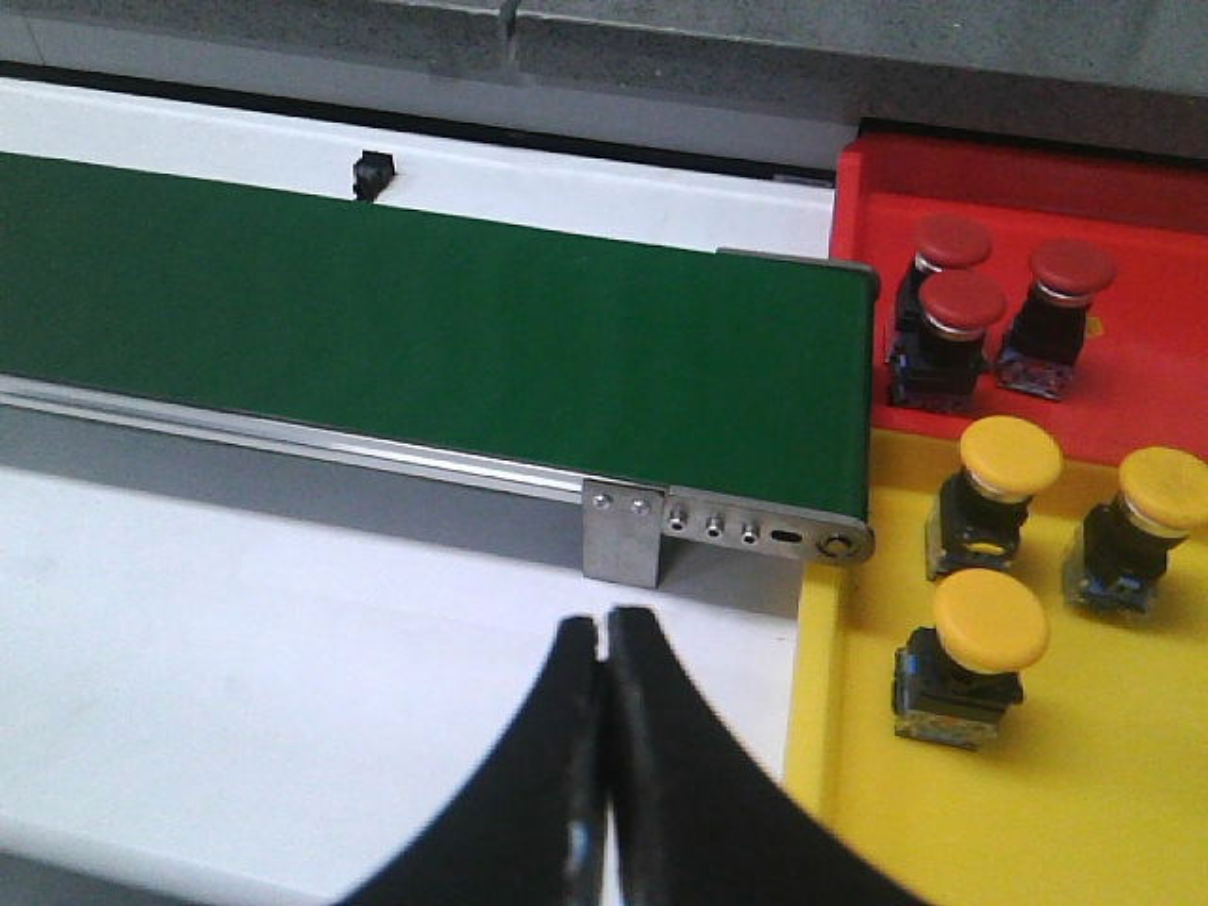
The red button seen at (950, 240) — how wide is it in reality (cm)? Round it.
3 cm, roughly.
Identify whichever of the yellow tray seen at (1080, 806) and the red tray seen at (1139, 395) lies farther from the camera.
The red tray is the farther one.
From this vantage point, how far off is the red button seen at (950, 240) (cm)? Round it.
Maybe 45 cm.
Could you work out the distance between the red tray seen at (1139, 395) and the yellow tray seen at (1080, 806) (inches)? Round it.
The distance is about 9 in.
